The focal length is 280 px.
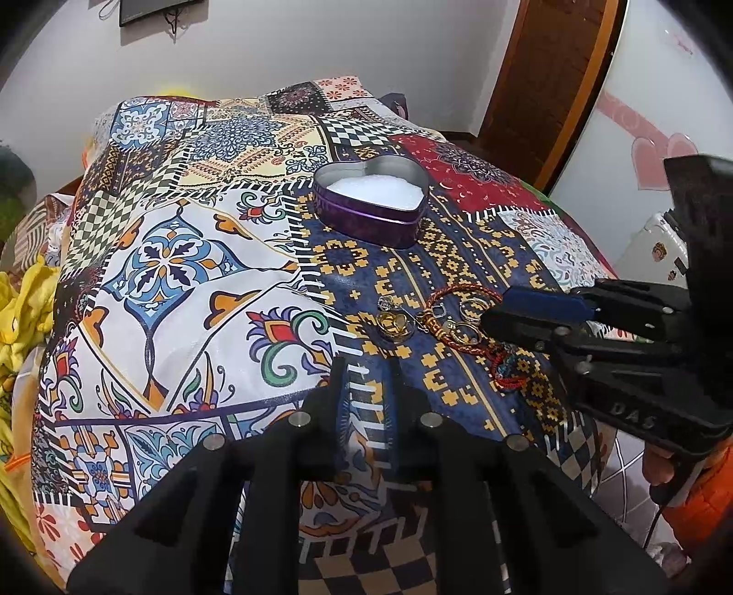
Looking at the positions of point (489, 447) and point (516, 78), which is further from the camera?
point (516, 78)

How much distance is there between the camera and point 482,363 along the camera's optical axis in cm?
14.9

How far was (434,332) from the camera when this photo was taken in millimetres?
166

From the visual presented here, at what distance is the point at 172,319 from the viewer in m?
0.116

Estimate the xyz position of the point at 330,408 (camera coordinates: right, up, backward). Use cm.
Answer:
(-1.2, -3.7, -8.7)

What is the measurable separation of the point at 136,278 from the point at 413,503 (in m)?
0.191

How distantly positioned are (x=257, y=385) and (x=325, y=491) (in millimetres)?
54

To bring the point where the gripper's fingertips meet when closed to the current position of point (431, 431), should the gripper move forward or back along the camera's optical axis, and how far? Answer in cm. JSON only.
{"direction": "back", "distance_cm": 5.6}

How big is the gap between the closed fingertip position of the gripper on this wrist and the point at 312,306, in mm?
46

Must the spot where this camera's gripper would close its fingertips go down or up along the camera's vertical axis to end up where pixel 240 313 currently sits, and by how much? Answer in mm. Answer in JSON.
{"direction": "up", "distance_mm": 26}

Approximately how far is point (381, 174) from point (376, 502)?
25.0 cm

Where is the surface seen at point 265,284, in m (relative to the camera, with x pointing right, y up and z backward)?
(-0.061, 0.006, -0.160)

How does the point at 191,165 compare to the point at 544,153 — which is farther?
the point at 544,153

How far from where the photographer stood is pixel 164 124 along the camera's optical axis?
0.374 metres

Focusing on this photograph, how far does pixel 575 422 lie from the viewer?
0.404ft

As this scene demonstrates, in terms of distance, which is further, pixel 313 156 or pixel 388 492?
pixel 313 156

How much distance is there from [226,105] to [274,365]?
2.418 feet

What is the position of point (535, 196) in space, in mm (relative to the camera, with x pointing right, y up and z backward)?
(226, 133, -314)

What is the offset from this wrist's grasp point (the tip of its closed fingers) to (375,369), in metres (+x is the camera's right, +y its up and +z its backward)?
(0.004, -0.001, -0.003)

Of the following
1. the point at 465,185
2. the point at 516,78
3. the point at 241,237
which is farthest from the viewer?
the point at 516,78

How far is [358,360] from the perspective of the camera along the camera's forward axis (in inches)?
5.32

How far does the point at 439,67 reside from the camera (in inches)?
51.81

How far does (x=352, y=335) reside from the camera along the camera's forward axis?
0.144m

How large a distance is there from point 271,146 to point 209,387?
275 millimetres

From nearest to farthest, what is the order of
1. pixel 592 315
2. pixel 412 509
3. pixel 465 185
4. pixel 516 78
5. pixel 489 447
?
pixel 489 447 < pixel 412 509 < pixel 592 315 < pixel 465 185 < pixel 516 78

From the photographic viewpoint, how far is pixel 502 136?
1.628 metres

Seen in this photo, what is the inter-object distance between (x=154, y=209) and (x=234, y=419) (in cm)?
18.9
